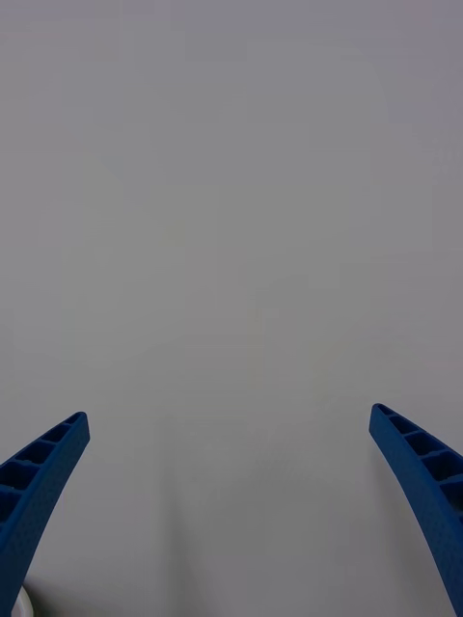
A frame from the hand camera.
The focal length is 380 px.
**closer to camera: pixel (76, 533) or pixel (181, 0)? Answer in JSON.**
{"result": "pixel (76, 533)"}

